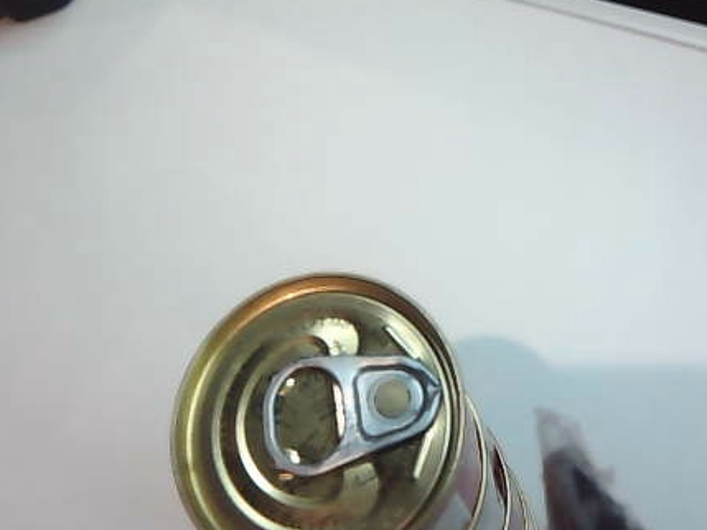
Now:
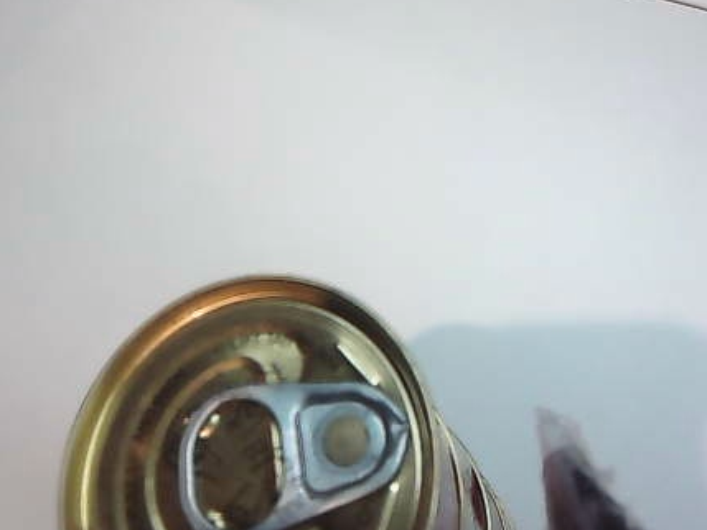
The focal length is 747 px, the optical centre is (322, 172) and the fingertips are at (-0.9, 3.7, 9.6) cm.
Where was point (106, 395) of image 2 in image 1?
[207, 360]
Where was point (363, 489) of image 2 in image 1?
[405, 434]
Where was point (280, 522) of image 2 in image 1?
[342, 458]
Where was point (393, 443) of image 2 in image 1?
[428, 401]
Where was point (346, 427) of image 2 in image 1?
[393, 389]
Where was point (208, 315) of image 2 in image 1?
[285, 302]
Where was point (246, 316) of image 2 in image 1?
[314, 305]
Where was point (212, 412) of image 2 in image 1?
[288, 376]
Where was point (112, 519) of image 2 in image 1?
[211, 455]
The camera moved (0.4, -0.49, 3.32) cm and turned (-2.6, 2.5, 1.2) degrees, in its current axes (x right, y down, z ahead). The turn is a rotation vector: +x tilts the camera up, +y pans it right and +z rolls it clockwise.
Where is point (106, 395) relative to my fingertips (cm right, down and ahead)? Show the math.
In image 1: (207, 360)
Lens distortion: small
With the camera's turn undone = (207, 360) rotated by (2.6, -2.5, -1.2) degrees = (178, 328)
Parallax in x = 178 − 106 = 72 px
Pixels from centre = 178 − 322 = -144 px
Depth = (focal length × move right − pixels from centre × move ahead) / parallax = (747 × 0.4 − (-144) × 3.32) / 72 = (298.8 − (-478.08)) / 72 = 776.88 / 72 = 10.8 cm
Right of the camera = (x − centre x) × depth / focal length = (106 − 322) × 10.8 / 747 = -3.1 cm
Down from the camera = (y − centre y) × depth / focal length = (395 − 172) × 10.8 / 747 = 3.2 cm
Offset = (right, down, depth) − fingertips = (-3.1, 3.2, 10.8) − (-0.9, 3.7, 9.6) = (-2.2, -0.5, 1.2) cm
Between the fingers? maybe
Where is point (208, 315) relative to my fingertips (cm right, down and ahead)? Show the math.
In image 1: (285, 302)
Lens distortion: small
With the camera's turn undone = (285, 302) rotated by (2.6, -2.5, -1.2) degrees = (255, 269)
Parallax in x = 255 − 208 = 47 px
Pixels from centre = 255 − 322 = -67 px
Depth = (focal length × move right − pixels from centre × move ahead) / parallax = (747 × 0.4 − (-67) × 3.32) / 47 = (298.8 − (-222.44)) / 47 = 521.24 / 47 = 11.1 cm
Right of the camera = (x − centre x) × depth / focal length = (208 − 322) × 11.1 / 747 = -1.7 cm
Down from the camera = (y − centre y) × depth / focal length = (315 − 172) × 11.1 / 747 = 2.1 cm
Offset = (right, down, depth) − fingertips = (-1.7, 2.1, 11.1) − (-0.9, 3.7, 9.6) = (-0.8, -1.6, 1.5) cm
Between the fingers? no
